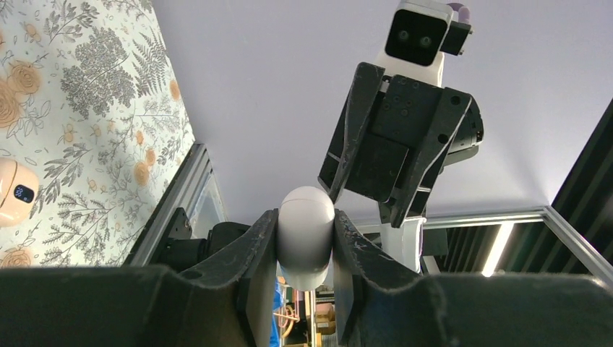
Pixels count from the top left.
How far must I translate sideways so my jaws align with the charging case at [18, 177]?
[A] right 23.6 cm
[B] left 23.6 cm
[B] left 23.6 cm
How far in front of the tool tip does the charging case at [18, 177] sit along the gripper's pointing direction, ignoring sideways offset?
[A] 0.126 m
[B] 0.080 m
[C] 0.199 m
[B] 0.080 m
